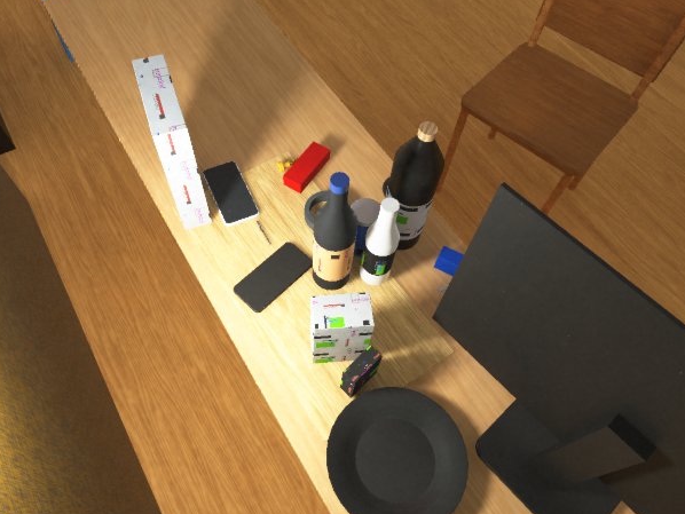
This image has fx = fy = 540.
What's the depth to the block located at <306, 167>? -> 117.3 centimeters.
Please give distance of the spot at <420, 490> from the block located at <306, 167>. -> 67.9 centimeters.
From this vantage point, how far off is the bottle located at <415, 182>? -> 92.7 centimeters.
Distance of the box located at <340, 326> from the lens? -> 84.7 centimeters.
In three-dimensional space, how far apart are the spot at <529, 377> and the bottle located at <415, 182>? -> 36.3 centimeters.
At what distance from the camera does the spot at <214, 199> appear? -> 114.3 centimeters.
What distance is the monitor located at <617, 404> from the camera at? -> 68.2 centimeters.
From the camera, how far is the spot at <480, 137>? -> 226.0 centimeters.
